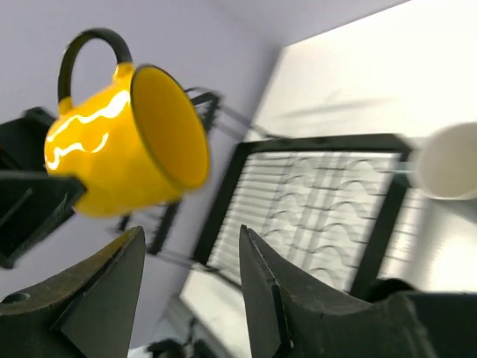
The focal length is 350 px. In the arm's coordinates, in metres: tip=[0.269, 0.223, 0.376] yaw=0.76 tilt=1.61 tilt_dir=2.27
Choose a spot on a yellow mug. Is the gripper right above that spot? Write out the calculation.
Yellow mug: at (134, 142)
Spot straight below the gripper: right of the picture
Gap right in the picture ≈ -0.017 m
Gap up in the picture ≈ 0.062 m
Picture right, in the arm's axes = (cos(yaw), sin(yaw)) = (cos(0.76), sin(0.76)) = (0.725, 0.689)
Picture up, in the arm's axes = (-sin(yaw), cos(yaw)) = (-0.689, 0.725)
Move = gap right × picture right + gap up × picture up = -0.017 × (0.725, 0.689) + 0.062 × (-0.689, 0.725) = (-0.055, 0.033) m
New position = tip + move = (0.269, 0.223) + (-0.055, 0.033) = (0.214, 0.256) m
Distance to move = √((-0.055)² + 0.033²) = 0.064 m
Lined up (within 0.02 m)? 0.064 ≥ 0.02, so no
